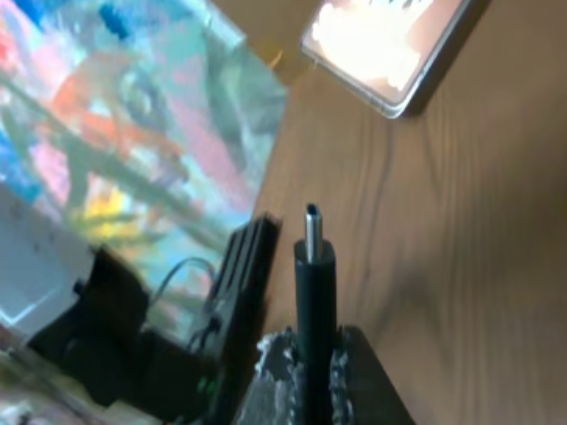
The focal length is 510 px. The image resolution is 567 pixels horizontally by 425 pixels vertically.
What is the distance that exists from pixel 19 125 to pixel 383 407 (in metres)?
1.140

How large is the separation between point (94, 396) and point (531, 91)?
0.405 meters

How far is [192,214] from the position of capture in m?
1.150

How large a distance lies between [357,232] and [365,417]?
39.7cm

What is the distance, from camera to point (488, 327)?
0.985 ft

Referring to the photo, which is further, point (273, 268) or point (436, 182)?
point (273, 268)

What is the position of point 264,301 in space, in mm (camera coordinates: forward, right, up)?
(502, -18, -86)

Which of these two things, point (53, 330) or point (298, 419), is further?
point (53, 330)

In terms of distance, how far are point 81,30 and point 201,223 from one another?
1.581ft

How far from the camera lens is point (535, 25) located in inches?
17.42

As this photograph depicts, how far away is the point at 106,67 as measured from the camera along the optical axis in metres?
0.908

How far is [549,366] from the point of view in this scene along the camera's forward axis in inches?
10.21

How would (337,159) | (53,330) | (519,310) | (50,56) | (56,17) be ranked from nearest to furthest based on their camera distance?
1. (519,310)
2. (53,330)
3. (337,159)
4. (56,17)
5. (50,56)

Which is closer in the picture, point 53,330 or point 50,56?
point 53,330

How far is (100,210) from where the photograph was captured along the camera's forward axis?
1194mm

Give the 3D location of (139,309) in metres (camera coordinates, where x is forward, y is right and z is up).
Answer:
(0.398, -0.110, -0.074)

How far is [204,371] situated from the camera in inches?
17.36

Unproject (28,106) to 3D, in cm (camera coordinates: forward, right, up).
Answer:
(100.2, -50.0, 20.9)

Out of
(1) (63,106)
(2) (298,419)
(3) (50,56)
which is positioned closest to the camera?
(2) (298,419)

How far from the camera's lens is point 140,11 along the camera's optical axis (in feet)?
2.685

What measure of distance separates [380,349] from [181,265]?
97.9 centimetres

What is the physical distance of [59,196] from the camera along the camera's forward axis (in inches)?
46.72

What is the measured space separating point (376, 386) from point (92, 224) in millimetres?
1254
